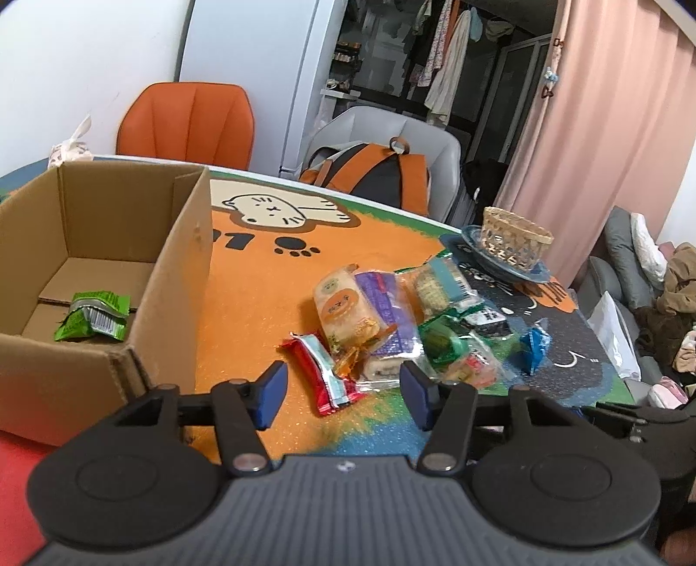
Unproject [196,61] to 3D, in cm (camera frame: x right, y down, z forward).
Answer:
(-54.4, -83.6, 87.3)

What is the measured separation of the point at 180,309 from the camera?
0.479 feet

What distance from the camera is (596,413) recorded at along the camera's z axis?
0.16 m

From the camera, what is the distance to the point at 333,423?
19.5 centimetres

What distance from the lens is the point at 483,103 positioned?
261.4 cm

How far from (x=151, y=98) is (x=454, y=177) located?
39.59 inches

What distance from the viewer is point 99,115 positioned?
0.65 metres

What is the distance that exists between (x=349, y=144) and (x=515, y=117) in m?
2.00

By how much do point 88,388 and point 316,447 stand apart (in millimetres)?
133

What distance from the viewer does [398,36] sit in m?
2.58

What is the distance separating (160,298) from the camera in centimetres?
11.7

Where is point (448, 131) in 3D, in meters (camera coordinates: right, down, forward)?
(1.040, -1.602, 2.871)

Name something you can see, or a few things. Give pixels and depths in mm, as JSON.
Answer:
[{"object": "backpack", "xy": [374, 170], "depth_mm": 817}, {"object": "red packet", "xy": [323, 372], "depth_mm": 206}, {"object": "orange chair", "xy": [188, 123], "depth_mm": 901}, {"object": "open cardboard box", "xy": [182, 279], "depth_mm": 152}]

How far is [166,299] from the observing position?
12.5 cm

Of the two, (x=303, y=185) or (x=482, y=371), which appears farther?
(x=303, y=185)

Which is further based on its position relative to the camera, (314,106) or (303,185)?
(314,106)

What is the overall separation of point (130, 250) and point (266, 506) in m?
0.29

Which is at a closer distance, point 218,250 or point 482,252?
point 218,250
